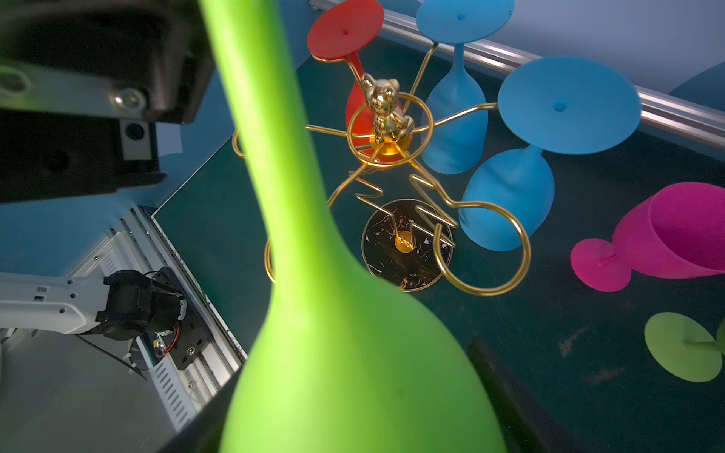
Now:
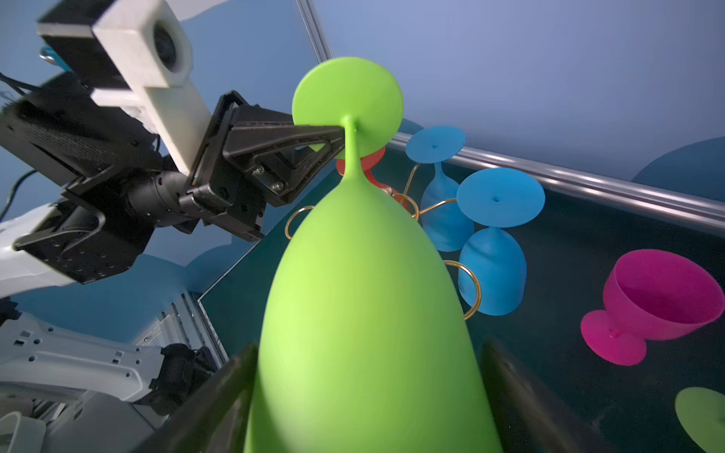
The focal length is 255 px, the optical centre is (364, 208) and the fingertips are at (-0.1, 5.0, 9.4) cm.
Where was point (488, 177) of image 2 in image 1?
[549, 74]
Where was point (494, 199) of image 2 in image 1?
[556, 108]
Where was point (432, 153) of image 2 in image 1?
[457, 29]
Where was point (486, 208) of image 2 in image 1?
[542, 123]
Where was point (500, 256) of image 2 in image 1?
[526, 186]
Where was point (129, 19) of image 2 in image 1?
out of view
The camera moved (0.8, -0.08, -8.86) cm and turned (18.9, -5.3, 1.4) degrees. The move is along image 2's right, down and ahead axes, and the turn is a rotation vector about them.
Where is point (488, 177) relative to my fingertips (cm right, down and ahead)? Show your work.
Same point in image 1: (549, 74)
Lens distortion: small
Corrected for the turn = (549, 74) rotated by (-18.9, 5.3, -1.4) degrees = (561, 159)
Disparity in x = 561 - 488 = 73 px
Pixels from centre = 561 - 364 = 197 px
Depth = (focal length * move right - pixels from centre * move ahead) / disparity = (255 * 0.8 - 197 * (-8.86)) / 73 = (204 - (-1745.42)) / 73 = 1949.42 / 73 = 26.7 cm
Right of the camera ≈ 12.9 cm
Down from the camera ≈ -3.0 cm
Offset = (right, down, depth) - fingertips = (12.9, -3.0, 26.7) - (-0.1, 5.0, 9.4) = (13.0, -8.0, 17.3) cm
Would closing now pinch that exact spot? no
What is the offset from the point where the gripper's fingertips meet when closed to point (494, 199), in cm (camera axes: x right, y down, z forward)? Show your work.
Same point in image 1: (556, 108)
Lens distortion: small
Corrected for the turn = (556, 108) rotated by (-18.9, 5.3, -1.4) degrees = (578, 188)
Disparity in x = 578 - 494 = 84 px
Pixels from centre = 578 - 364 = 214 px
Depth = (focal length * move right - pixels from centre * move ahead) / disparity = (255 * 0.8 - 214 * (-8.86)) / 84 = (204 - (-1896.04)) / 84 = 2100.04 / 84 = 25.0 cm
Right of the camera = (x - centre x) * depth / focal length = (494 - 364) * 25.0 / 255 = 12.7 cm
Down from the camera = (y - centre y) * depth / focal length = (199 - 208) * 25.0 / 255 = -0.9 cm
Offset = (right, down, depth) - fingertips = (12.7, -0.9, 25.0) - (-0.1, 5.0, 9.4) = (12.8, -5.9, 15.6) cm
Would closing now pinch that exact spot? no
